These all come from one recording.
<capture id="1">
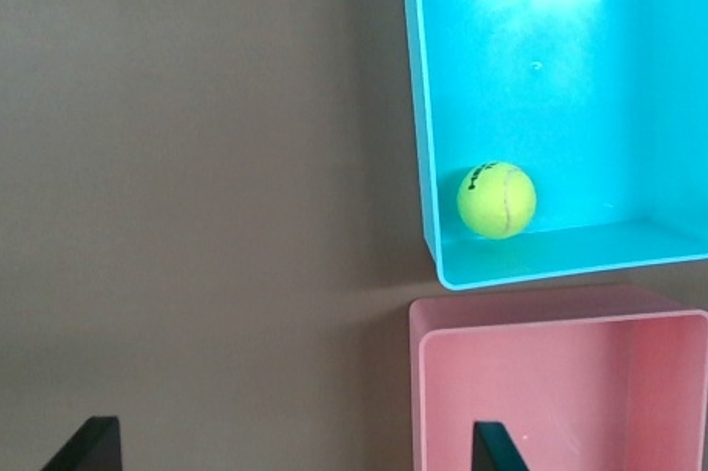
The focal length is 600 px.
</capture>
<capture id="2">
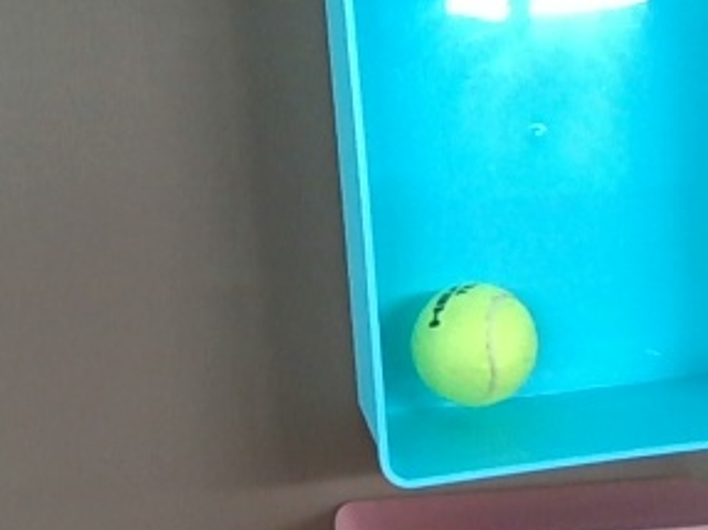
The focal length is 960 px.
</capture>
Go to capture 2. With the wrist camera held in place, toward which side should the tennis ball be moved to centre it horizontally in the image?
left
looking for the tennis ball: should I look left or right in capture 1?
right
